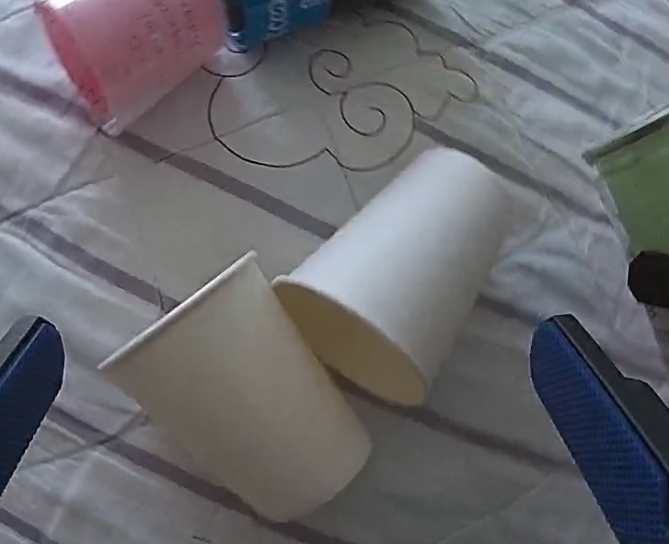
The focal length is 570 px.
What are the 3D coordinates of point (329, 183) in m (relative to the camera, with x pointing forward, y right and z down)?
(0.257, -0.002, -0.040)

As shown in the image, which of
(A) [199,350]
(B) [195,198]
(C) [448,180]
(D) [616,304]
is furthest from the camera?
(D) [616,304]

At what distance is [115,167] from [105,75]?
0.054 metres

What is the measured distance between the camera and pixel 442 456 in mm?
249

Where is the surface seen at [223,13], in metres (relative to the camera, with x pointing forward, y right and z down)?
(0.222, -0.048, -0.110)

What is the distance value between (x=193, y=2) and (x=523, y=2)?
0.638ft

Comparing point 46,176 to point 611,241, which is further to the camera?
point 611,241

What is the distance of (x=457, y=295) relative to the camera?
0.208 m

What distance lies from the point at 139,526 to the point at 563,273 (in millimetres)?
230

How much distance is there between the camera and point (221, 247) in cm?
24.4

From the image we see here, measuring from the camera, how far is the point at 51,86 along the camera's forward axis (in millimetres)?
239

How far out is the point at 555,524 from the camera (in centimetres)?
25.1

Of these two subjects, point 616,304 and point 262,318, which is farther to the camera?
point 616,304

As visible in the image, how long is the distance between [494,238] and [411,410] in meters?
0.085

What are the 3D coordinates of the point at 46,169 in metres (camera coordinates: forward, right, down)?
(0.234, -0.132, -0.043)

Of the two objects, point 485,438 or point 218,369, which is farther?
point 485,438

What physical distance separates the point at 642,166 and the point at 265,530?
210 millimetres

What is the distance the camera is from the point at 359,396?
24.6cm

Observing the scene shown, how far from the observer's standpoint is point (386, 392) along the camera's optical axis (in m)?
0.221

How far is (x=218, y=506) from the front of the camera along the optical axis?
9.02 inches

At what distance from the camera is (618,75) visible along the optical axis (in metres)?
0.295

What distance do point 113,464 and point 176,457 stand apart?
28mm

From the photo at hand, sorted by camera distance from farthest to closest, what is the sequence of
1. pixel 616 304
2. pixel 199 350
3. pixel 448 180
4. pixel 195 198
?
pixel 616 304 → pixel 195 198 → pixel 448 180 → pixel 199 350
